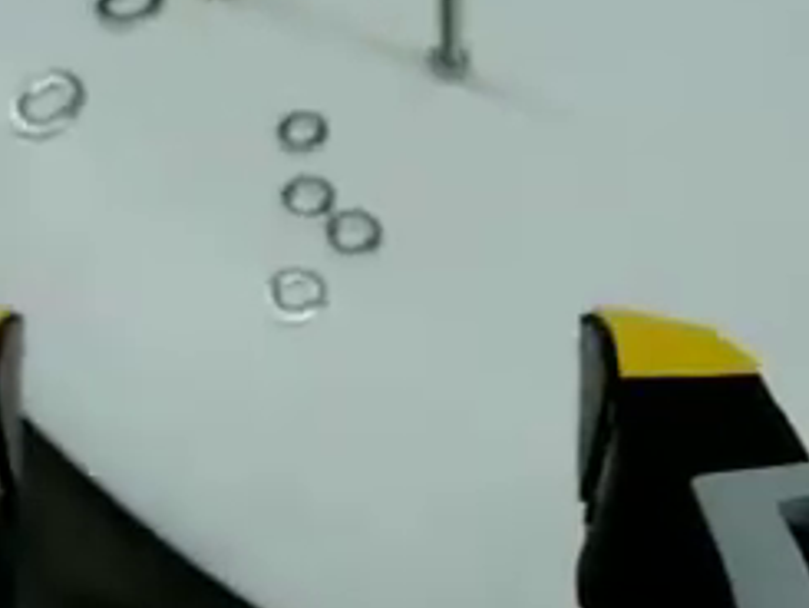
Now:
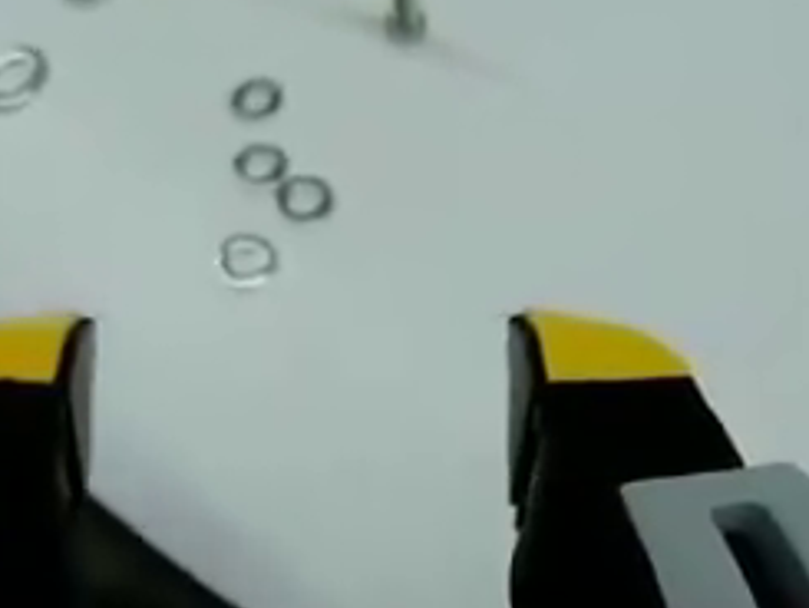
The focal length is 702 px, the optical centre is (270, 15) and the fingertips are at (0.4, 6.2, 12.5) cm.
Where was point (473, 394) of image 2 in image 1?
[523, 420]
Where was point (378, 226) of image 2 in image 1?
[426, 259]
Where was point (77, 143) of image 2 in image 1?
[117, 172]
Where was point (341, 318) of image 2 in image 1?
[392, 351]
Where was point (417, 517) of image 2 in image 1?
[469, 539]
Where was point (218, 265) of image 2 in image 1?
[268, 298]
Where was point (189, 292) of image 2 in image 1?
[239, 326]
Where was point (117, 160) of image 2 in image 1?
[160, 190]
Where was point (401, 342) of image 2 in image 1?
[451, 372]
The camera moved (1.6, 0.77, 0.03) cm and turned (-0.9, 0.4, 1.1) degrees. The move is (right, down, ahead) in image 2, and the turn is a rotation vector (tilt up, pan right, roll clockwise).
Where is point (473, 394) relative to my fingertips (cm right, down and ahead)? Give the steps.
Same point in image 1: (523, 420)
Lens distortion: too large to triangulate
Depth ≈ 16.7 cm
Right of the camera ≈ 5.6 cm
Down from the camera ≈ 10.4 cm
Offset = (right, down, depth) − fingertips = (5.6, 10.4, 16.7) − (0.4, 6.2, 12.5) = (5.2, 4.2, 4.2) cm
Would closing now pinch that exact spot? no
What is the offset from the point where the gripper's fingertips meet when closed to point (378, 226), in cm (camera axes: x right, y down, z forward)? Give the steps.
Same point in image 1: (426, 259)
Lens distortion: too large to triangulate
Depth ≈ 21.4 cm
Right of the camera ≈ 3.4 cm
Down from the camera ≈ 6.7 cm
Offset = (right, down, depth) − fingertips = (3.4, 6.7, 21.4) − (0.4, 6.2, 12.5) = (3.0, 0.5, 8.9) cm
Would closing now pinch that exact spot? no
